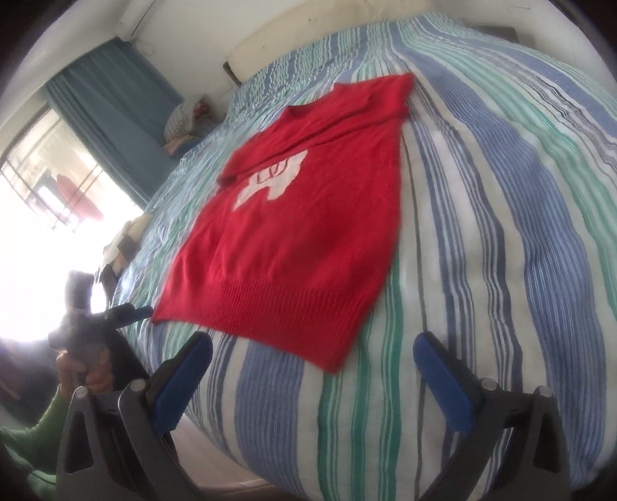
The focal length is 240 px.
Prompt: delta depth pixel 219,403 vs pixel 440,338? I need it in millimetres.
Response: 48

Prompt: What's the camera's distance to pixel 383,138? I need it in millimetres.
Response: 215

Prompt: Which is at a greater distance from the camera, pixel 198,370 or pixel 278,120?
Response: pixel 278,120

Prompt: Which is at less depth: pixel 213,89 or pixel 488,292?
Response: pixel 488,292

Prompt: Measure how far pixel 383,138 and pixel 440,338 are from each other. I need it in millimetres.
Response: 203

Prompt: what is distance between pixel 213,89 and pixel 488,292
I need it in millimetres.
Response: 2593

